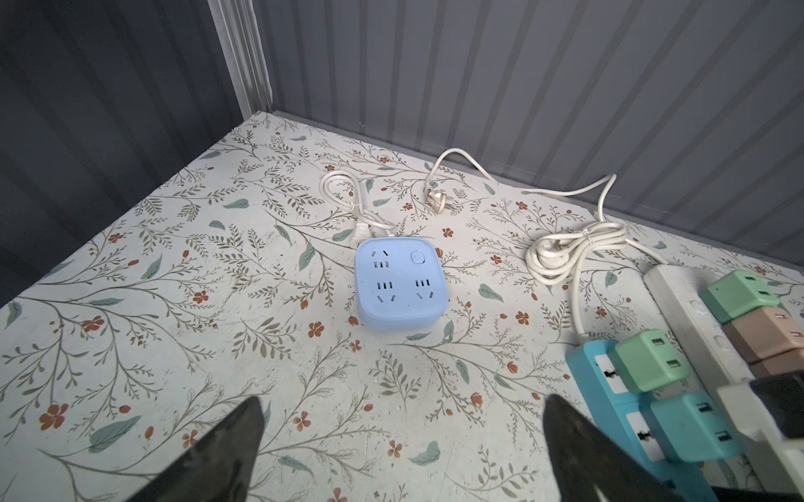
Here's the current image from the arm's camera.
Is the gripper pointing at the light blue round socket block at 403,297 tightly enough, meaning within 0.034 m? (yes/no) no
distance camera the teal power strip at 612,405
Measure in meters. 0.259 m
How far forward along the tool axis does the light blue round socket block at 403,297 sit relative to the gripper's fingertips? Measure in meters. 0.181 m
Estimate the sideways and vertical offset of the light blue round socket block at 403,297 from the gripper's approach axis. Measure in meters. 0.004 m right; 0.084 m down
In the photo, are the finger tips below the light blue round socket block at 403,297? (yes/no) yes
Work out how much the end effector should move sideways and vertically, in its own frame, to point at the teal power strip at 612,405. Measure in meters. 0.196 m right; 0.147 m down
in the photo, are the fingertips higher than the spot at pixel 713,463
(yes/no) yes
